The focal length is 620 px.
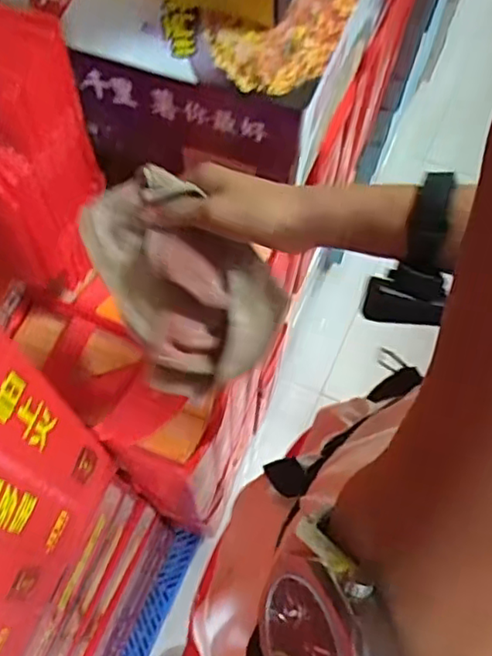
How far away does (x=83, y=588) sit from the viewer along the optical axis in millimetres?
885

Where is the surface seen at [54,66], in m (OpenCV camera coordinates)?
(-0.161, -0.216, 0.546)

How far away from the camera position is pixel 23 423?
46.0cm

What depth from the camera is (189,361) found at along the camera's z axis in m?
0.560

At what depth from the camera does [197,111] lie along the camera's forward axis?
2.126ft

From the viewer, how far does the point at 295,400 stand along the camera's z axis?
1.701 meters

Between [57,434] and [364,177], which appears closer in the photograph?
[57,434]

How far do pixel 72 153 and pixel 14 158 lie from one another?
81 mm

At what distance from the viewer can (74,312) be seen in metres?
0.771

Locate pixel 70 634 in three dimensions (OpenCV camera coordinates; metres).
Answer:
(-0.262, 0.460, 0.868)

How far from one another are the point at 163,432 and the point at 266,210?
323 mm

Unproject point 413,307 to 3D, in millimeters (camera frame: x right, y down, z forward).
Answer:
(126, -13, 489)

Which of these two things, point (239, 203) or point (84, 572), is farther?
point (84, 572)

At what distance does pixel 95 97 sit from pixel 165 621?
1172 millimetres

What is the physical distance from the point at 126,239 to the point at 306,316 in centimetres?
101.0

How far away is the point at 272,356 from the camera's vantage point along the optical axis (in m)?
1.233

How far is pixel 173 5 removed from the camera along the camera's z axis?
639 millimetres

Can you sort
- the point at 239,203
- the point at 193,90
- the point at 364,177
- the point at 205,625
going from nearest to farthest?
1. the point at 239,203
2. the point at 205,625
3. the point at 193,90
4. the point at 364,177

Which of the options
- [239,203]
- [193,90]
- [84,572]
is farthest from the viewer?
[84,572]

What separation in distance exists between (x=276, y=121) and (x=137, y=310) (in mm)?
227

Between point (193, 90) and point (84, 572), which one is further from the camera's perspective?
point (84, 572)

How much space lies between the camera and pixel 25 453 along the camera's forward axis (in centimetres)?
47.8

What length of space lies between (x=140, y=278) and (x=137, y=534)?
24.76 inches
